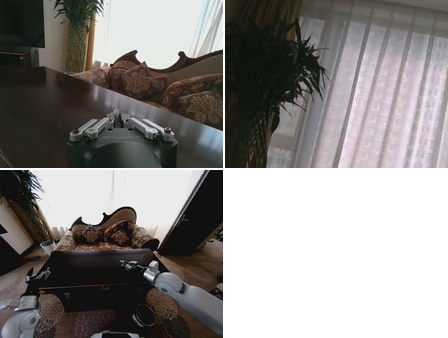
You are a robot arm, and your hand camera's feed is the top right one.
Input: i need the depth for the plant at column 255, row 121
Give it in metres. Reply in plain English.
Output: Roughly 1.86 meters.
Input: camera to the spot at column 341, row 26 distance pls
Give it in metres. Reply in plain English.
Output: Looks like 2.70 meters.
Input: The spot at column 416, row 127 — depth? Give it in metres. Reply in plain English.
Output: 2.32 meters.
Input: Kindly provide the distance between the spot at column 416, row 127 and the spot at column 334, row 46. Give it in metres. Reply in plain English.
Output: Approximately 1.01 meters.
